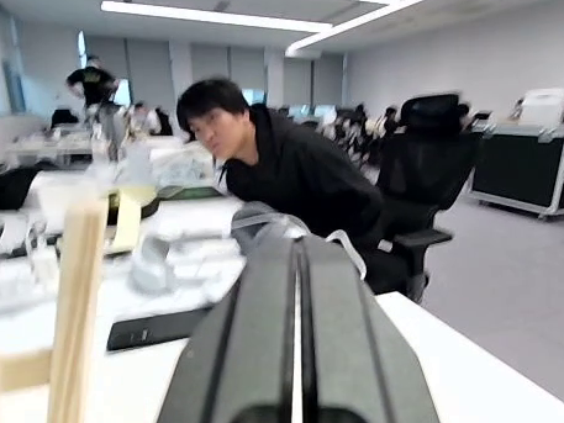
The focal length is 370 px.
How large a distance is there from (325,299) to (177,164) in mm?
1601

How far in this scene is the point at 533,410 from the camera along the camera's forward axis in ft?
1.158

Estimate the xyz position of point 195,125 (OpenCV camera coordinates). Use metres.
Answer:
(-0.224, -0.222, 0.990)

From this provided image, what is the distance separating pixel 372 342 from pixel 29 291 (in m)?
0.655

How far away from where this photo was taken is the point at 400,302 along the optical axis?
56.5 cm

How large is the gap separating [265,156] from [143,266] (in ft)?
1.721

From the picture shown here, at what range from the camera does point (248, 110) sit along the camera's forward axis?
1047mm

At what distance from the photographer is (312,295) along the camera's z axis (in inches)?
2.71

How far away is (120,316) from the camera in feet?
1.794

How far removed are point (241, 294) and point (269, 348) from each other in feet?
0.046

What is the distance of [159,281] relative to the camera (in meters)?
0.602

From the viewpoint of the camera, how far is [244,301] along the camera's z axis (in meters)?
0.069

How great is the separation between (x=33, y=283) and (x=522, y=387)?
664 mm

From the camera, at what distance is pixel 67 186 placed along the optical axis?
1.227 m

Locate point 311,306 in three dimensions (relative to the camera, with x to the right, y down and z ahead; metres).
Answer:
(0.005, 0.017, 0.066)

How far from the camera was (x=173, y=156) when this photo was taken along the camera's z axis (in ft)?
5.202

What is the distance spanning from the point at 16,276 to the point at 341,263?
2.068 feet

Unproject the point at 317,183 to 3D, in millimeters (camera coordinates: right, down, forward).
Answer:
(97, -76, 1015)
